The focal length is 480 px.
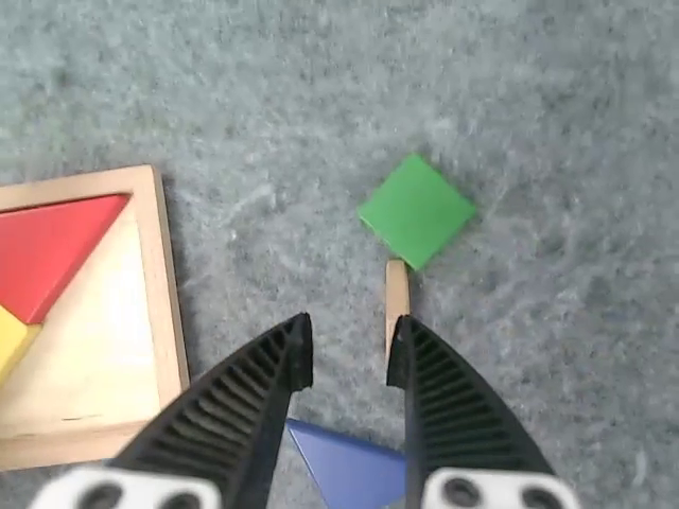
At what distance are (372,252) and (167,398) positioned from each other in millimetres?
108

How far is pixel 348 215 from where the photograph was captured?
209mm

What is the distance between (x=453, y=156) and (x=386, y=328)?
0.079 meters

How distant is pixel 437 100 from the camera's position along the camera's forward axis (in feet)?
0.682

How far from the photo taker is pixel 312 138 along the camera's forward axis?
211mm

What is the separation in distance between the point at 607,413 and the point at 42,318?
0.244m

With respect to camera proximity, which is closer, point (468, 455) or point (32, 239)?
point (468, 455)

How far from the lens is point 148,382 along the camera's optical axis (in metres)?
0.211

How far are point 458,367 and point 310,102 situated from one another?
0.475 ft

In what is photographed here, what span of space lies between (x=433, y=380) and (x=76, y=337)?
0.176m

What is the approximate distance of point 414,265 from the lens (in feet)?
0.650

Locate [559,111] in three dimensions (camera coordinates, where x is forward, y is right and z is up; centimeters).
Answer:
(20.4, 8.9, 6.1)

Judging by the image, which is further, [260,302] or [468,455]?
[260,302]

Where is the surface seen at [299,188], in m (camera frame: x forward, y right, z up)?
(0.210, -0.022, 0.029)

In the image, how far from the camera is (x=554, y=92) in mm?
205

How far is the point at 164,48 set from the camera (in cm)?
21.8

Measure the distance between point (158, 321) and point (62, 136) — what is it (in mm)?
97

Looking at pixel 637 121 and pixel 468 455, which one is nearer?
pixel 468 455

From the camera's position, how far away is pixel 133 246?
0.698 feet

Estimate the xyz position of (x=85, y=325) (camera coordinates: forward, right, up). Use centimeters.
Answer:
(21.3, -11.7, -3.1)

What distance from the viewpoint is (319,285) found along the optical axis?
0.209 metres
